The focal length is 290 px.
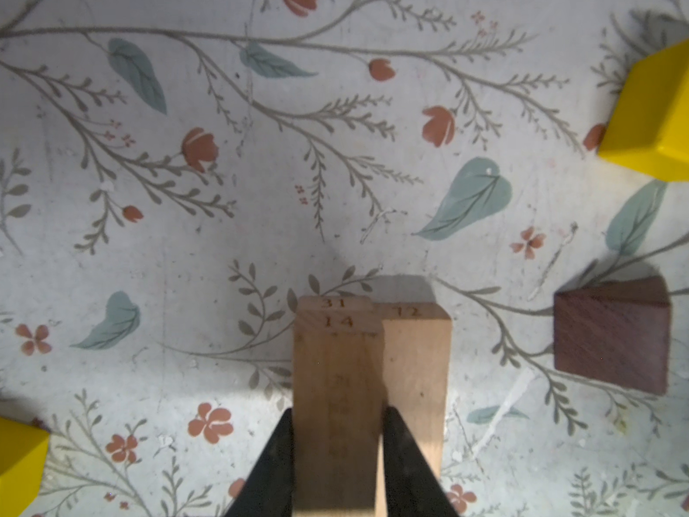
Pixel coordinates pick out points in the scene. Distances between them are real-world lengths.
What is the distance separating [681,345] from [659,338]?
40mm

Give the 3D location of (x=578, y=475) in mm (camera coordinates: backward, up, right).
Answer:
(-124, -85, 97)

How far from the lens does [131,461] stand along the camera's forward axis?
114 mm

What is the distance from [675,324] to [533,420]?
6.2 centimetres

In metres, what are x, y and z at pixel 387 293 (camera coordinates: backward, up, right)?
(-0.106, -0.012, 0.015)

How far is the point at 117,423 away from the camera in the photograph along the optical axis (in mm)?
111

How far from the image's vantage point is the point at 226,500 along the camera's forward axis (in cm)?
12.0

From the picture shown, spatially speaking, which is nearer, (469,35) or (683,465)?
(469,35)

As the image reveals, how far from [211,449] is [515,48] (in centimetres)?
17.0

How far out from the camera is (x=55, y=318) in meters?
0.102

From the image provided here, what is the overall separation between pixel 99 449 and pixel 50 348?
0.137 feet

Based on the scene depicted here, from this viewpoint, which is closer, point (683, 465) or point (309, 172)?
point (309, 172)

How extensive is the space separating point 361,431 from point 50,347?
11.4 cm

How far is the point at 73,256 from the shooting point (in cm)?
9.9

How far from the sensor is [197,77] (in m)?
0.090

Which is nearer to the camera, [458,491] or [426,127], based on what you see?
[426,127]

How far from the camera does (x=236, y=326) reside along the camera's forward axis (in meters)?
0.106

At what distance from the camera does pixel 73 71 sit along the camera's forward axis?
0.290 ft

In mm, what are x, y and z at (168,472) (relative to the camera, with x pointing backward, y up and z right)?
(-116, -79, -70)

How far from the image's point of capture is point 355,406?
81mm

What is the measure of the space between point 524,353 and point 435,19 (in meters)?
0.112
